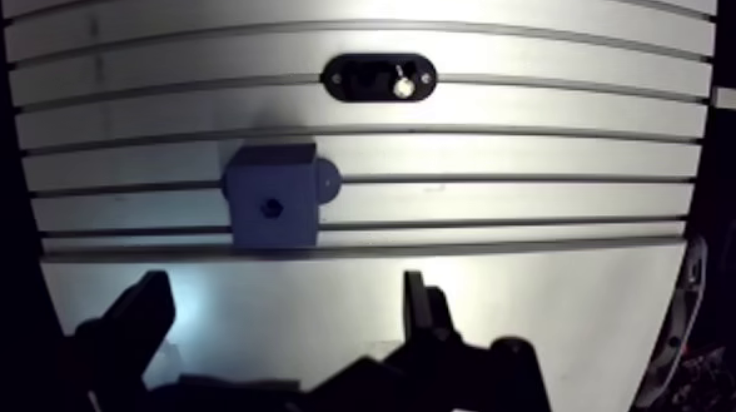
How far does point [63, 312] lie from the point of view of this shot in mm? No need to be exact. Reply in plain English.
The depth of point [63, 312] is 492 mm.
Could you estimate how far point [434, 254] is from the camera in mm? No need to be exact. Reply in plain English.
In this image, the depth of point [434, 254] is roughly 496 mm.
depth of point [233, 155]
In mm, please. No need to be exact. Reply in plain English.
The distance between the camera and point [233, 155] comes out to 456 mm.
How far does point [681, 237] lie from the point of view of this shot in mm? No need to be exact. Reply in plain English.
In camera coordinates, point [681, 237] has a depth of 514 mm.
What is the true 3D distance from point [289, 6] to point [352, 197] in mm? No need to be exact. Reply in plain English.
In the real scene, point [289, 6] and point [352, 197] are separated by 195 mm, point to point.
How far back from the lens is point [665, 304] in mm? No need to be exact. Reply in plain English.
As far as I can tell, point [665, 304] is 539 mm from the camera.
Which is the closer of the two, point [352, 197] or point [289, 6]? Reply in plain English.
Comparing how far point [352, 197] and point [289, 6] are from the camera, the nearer is point [289, 6].
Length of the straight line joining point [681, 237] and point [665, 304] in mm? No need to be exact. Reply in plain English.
The distance separating point [681, 237] and point [665, 304] is roughly 95 mm.
